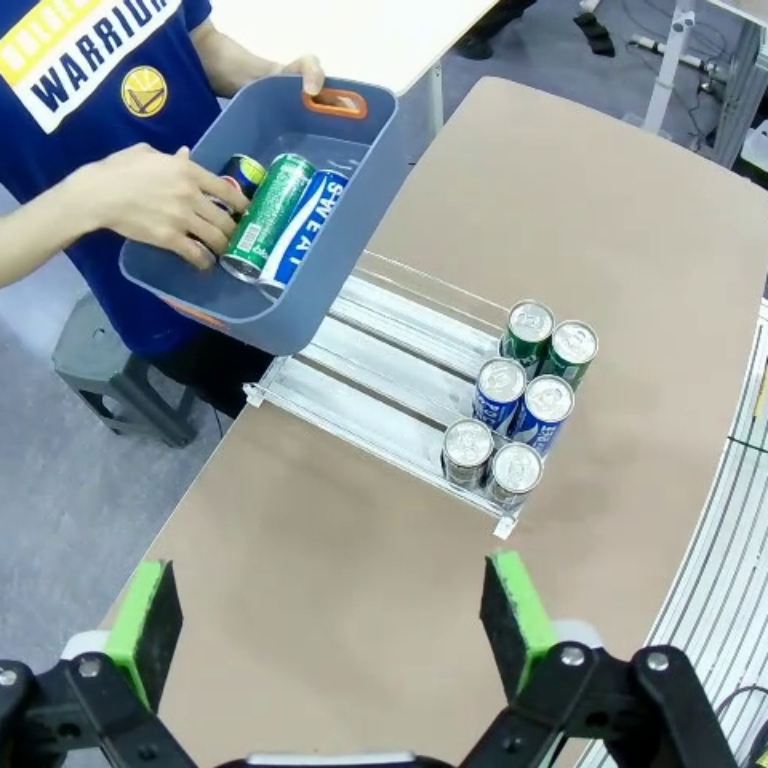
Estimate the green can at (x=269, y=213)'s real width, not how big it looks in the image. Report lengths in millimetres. 40
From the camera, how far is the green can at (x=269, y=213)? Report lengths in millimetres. 532
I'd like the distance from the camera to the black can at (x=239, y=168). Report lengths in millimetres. 564
